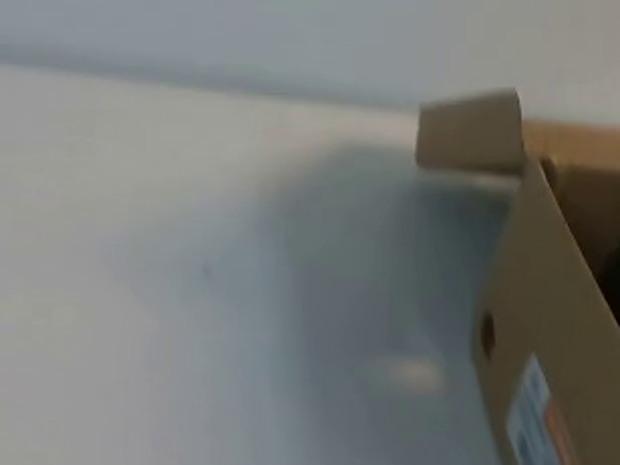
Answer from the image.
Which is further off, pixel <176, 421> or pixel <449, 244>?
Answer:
Pixel <449, 244>.
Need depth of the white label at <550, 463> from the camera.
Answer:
53.1 cm.
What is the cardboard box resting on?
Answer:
The cardboard box is resting on a pale, whitish surface.
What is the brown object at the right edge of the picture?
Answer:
It is a cardboard box.
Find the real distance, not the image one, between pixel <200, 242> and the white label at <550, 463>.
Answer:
26.3 cm.
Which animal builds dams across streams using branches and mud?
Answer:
The beaver builds dams across streams using branches and mud.
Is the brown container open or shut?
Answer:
Open
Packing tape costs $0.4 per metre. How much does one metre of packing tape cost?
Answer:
$0.4
